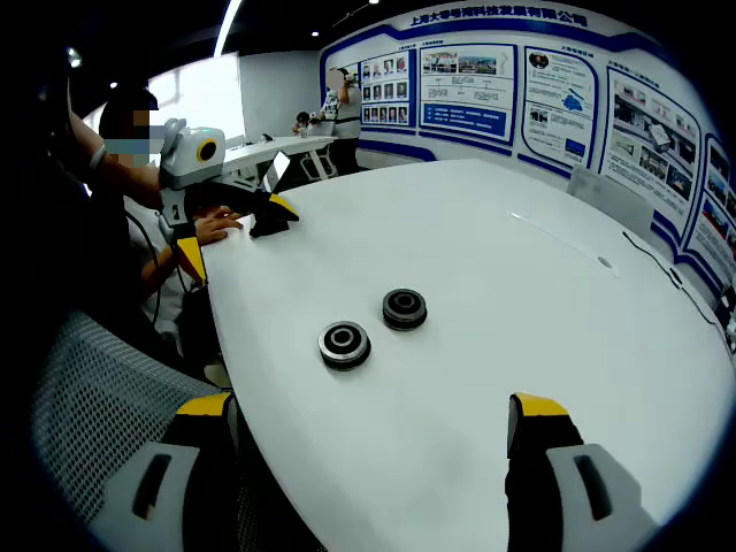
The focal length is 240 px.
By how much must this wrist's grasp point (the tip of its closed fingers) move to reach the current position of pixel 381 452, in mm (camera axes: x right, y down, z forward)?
(2, 55, 16)

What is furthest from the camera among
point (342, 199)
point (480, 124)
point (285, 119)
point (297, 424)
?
point (285, 119)

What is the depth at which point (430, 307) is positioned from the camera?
9.94 inches

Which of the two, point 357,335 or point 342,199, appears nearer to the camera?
point 357,335

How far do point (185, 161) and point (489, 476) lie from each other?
14.96 inches

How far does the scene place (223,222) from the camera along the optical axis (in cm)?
40.7

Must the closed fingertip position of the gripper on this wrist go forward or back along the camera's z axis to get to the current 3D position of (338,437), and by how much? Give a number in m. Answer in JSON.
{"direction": "forward", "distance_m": 0.025}

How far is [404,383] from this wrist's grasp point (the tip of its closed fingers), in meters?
0.07

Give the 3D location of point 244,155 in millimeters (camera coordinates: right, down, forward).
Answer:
(-982, -991, 1494)

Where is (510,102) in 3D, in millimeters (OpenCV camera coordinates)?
(1195, -1585, 1422)

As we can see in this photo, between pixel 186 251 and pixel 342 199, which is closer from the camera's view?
pixel 186 251

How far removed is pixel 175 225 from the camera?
187mm

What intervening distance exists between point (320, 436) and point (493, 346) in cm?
17.3

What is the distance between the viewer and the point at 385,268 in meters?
0.31

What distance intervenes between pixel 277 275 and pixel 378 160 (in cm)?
322.3

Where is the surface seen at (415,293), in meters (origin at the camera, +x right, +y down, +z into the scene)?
(0.043, 0.009, 0.240)

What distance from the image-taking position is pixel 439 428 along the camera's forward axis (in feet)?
0.50

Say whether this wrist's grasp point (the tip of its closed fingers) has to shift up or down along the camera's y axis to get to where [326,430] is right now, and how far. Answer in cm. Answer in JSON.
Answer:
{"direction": "down", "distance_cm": 4.5}

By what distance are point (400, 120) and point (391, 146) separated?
0.40 meters

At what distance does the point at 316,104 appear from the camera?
3.17 metres

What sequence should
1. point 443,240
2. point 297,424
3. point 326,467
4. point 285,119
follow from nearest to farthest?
point 326,467 → point 297,424 → point 443,240 → point 285,119

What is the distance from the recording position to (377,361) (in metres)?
0.20

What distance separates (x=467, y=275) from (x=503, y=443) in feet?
0.68

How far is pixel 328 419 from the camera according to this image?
162 mm

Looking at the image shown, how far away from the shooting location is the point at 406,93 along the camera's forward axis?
216.6 centimetres

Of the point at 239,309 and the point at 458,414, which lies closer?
the point at 458,414

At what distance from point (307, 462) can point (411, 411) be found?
3.41 inches
